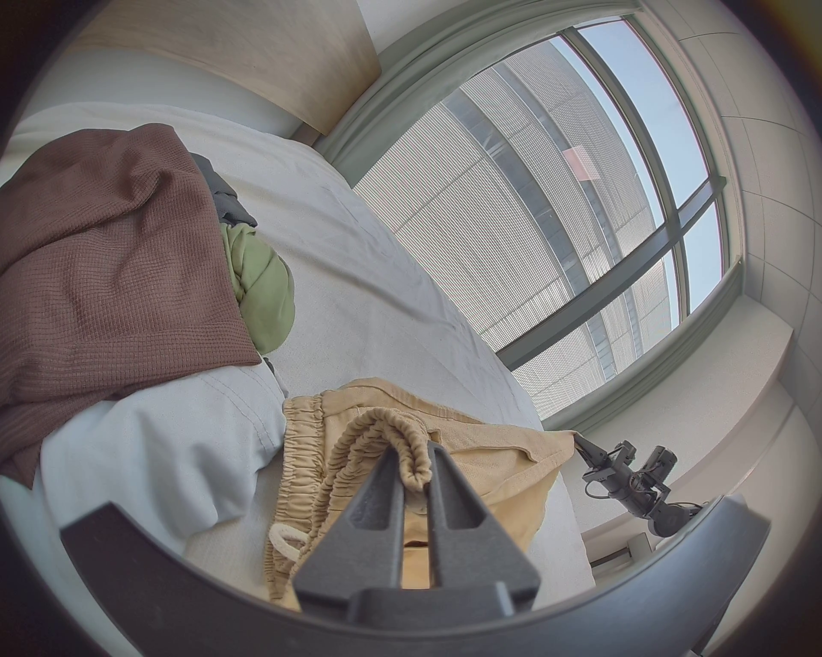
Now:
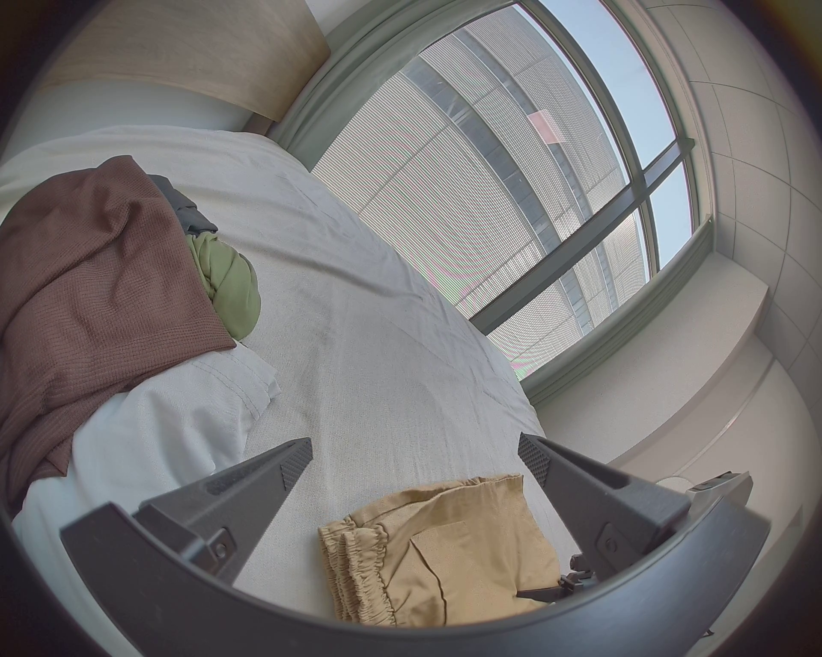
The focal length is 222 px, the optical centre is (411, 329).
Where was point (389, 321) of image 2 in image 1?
[424, 349]
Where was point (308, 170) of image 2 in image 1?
[350, 186]
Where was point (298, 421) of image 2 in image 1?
hidden
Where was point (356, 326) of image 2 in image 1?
[392, 352]
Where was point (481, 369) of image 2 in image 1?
[508, 408]
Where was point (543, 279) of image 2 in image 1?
[571, 320]
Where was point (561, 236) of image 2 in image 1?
[589, 275]
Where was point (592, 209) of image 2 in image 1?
[621, 248]
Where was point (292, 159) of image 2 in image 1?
[335, 173]
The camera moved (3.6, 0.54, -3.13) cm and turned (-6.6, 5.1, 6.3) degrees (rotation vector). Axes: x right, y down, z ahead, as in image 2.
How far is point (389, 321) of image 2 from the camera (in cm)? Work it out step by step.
Match in image 1: (424, 349)
Lens distortion: small
Without the rotation = (424, 349) rotated by (6.6, -5.1, -6.3) degrees = (405, 323)
Disparity in x = 405 − 389 = 16 px
Pixels from centre = 405 − 411 = -6 px
Depth = (focal length × move right − pixels from centre × move ahead) ÷ disparity = (222 × 3.6 − (-6) × (-3.13)) ÷ 16 = (799.2 − 18.78) ÷ 16 = 780.42 ÷ 16 = 48.8 cm
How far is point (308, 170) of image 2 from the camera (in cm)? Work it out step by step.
Match in image 1: (350, 186)
Lens distortion: too large to triangulate
Depth by eye ≈ 81.7 cm
